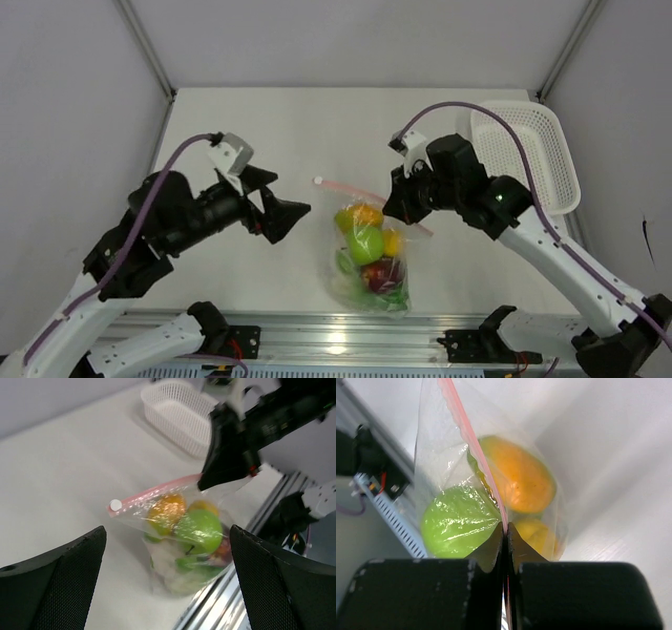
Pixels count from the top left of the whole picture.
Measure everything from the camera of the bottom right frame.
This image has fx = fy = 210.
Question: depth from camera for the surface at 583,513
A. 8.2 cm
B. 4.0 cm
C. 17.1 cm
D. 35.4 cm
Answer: D

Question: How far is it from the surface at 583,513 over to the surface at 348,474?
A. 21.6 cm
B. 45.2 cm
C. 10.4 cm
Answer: B

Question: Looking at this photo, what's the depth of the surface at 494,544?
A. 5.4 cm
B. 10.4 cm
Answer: B

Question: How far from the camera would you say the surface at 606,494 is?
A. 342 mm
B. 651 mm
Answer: A

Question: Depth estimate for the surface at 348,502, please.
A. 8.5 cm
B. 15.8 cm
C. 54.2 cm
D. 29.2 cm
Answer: C

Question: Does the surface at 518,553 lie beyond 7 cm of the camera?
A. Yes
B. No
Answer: A

